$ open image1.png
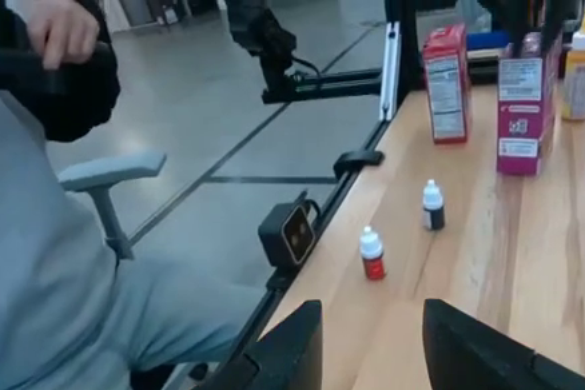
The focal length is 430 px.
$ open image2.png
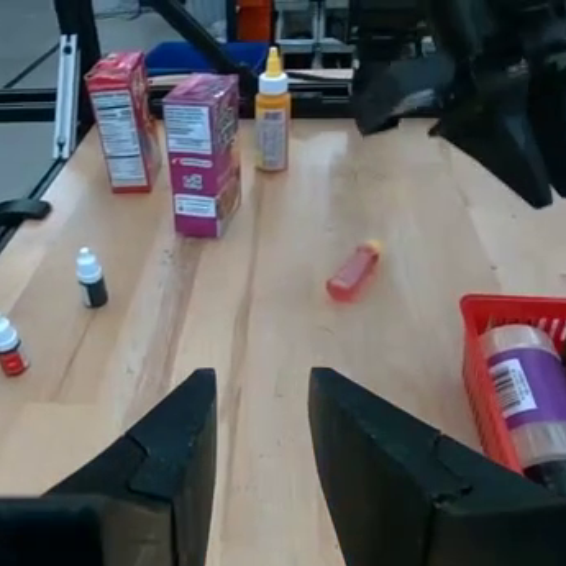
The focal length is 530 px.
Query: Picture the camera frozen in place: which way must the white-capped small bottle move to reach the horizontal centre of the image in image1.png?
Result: left
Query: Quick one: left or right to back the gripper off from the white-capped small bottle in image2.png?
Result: right
